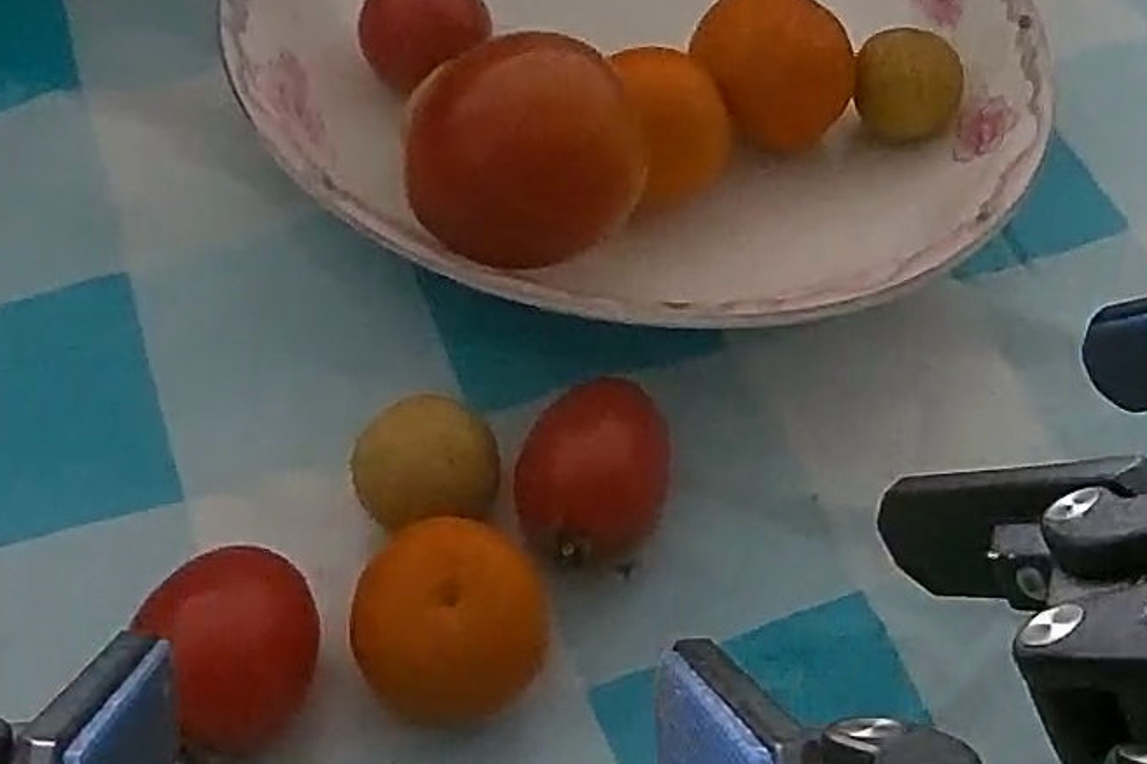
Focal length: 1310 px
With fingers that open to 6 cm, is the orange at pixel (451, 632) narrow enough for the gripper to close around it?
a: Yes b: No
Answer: a: Yes
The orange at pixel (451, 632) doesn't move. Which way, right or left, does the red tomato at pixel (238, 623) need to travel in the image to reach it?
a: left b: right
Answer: b: right
